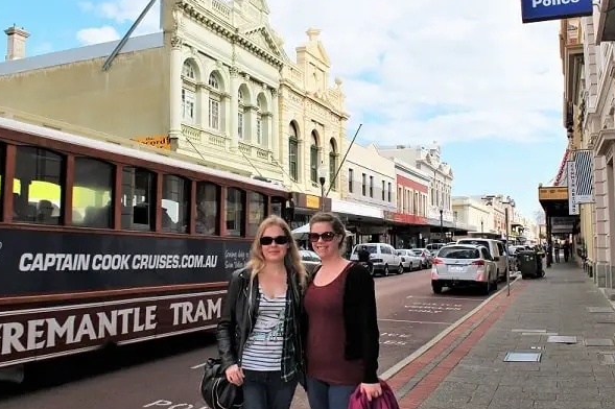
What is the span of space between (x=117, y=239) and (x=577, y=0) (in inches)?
280

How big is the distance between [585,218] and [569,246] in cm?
3808

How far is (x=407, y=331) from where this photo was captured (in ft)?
39.7

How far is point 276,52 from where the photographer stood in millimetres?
32511

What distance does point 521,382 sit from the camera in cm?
697

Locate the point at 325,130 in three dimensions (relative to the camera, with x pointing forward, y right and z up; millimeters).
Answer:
(38843, 1099, 4571)

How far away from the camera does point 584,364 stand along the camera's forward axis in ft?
25.9

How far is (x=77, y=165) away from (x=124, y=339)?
223 cm

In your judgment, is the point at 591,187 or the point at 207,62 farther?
the point at 207,62

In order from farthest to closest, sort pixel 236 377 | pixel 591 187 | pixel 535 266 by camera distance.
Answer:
pixel 535 266, pixel 591 187, pixel 236 377

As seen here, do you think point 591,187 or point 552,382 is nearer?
point 552,382

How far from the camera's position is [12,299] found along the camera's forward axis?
20.8 feet

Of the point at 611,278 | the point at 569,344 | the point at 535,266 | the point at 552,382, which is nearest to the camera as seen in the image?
the point at 552,382

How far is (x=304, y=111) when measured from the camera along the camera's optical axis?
3587 cm

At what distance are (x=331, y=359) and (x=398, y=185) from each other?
52726 millimetres

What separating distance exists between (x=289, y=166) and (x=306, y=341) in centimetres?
3105

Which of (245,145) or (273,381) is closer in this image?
(273,381)

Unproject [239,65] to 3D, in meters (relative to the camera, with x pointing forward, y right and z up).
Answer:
(29.00, -3.15, 6.47)

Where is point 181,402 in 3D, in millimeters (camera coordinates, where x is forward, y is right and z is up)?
(6692, -1336, -2090)

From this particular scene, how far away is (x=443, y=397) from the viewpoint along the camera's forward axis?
251 inches

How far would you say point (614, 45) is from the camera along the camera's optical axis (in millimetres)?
11121

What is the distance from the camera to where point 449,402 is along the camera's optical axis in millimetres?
6184

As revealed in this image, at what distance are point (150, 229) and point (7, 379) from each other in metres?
2.44
